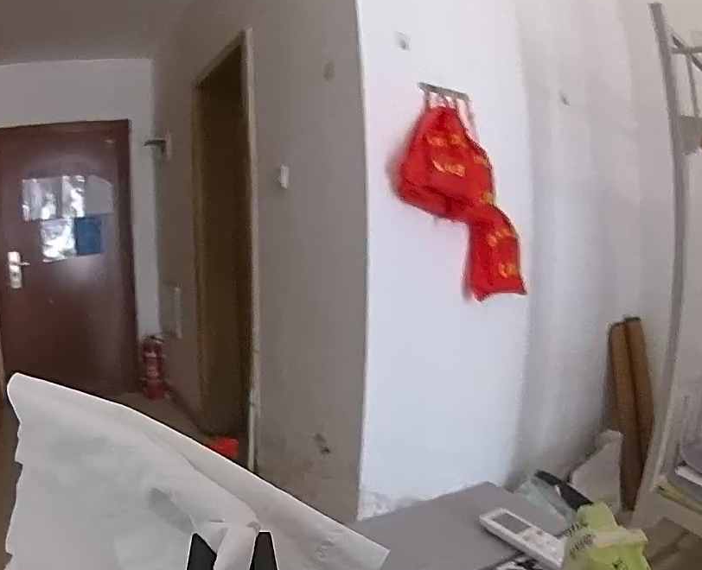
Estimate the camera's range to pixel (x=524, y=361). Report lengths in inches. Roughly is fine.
roughly 75 inches
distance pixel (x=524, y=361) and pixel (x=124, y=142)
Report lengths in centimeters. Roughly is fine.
roughly 307 centimeters
